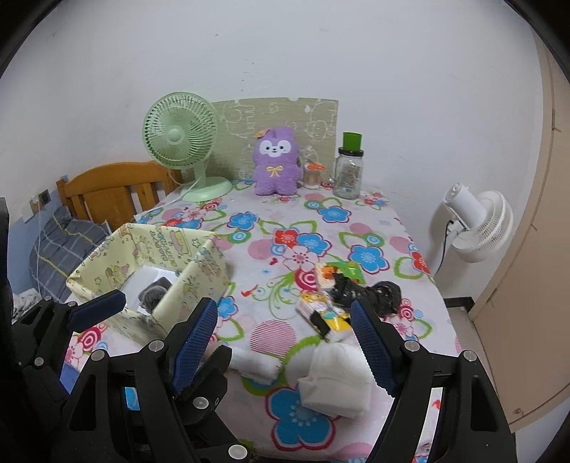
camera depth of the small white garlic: not in the image
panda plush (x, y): no panda plush in view
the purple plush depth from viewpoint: 584 millimetres
